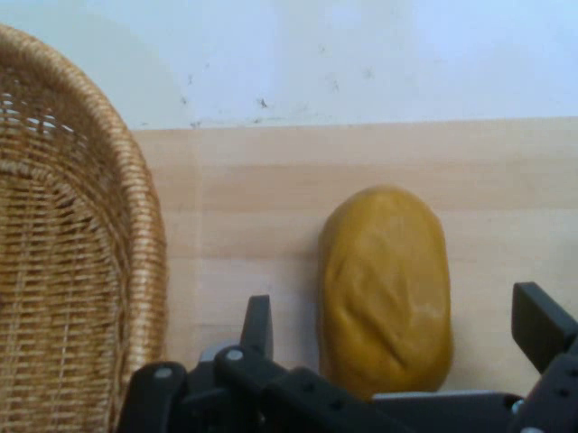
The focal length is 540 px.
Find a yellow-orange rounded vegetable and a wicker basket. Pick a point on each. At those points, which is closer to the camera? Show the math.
Yellow-orange rounded vegetable: pixel (386, 287), depth ≈ 20.0 cm
Wicker basket: pixel (81, 298), depth ≈ 25.8 cm
Compare the depths: 20.0 < 25.8
Closer to the camera: yellow-orange rounded vegetable
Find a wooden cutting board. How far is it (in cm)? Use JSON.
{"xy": [253, 208], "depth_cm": 27.9}
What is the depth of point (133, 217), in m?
0.198
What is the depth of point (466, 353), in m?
0.247
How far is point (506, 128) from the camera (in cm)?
27.9
